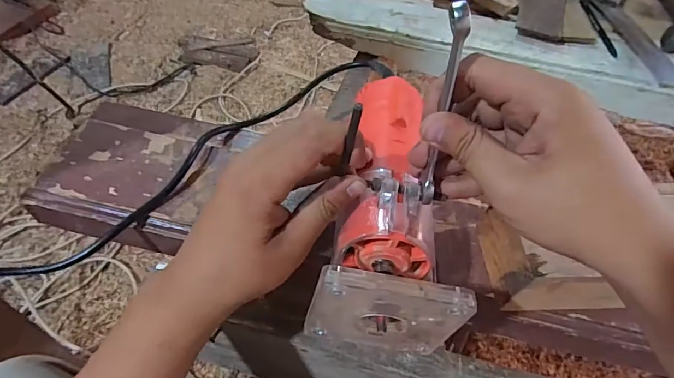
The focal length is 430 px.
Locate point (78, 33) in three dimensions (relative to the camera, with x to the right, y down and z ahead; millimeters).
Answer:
(-831, -501, 1400)

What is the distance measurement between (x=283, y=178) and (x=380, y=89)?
0.159 m

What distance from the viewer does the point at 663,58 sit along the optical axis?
0.538 m

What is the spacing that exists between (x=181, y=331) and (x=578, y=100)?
0.254 meters

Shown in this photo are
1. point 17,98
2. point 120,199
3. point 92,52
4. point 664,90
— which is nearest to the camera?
point 120,199

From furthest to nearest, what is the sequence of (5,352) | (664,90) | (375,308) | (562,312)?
(664,90) → (5,352) → (562,312) → (375,308)

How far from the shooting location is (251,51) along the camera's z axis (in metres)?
1.384

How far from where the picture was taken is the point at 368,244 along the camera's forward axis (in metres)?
0.280

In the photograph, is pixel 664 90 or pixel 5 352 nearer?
pixel 5 352

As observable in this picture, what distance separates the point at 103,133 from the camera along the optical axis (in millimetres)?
390

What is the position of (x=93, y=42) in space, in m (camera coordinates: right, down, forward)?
(-0.771, -0.465, 1.377)

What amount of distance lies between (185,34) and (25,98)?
19.40 inches

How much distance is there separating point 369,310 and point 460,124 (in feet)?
0.388

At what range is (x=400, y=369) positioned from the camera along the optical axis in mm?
334

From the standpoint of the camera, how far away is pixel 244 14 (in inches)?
59.80

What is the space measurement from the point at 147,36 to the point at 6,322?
1.159 metres

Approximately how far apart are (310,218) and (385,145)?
9.4 centimetres

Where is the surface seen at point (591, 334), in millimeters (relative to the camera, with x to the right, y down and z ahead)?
(189, 108, 313)

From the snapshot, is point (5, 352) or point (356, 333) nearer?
point (356, 333)

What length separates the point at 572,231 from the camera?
0.204 m

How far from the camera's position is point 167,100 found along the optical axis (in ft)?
3.976

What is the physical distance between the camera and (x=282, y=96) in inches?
49.46
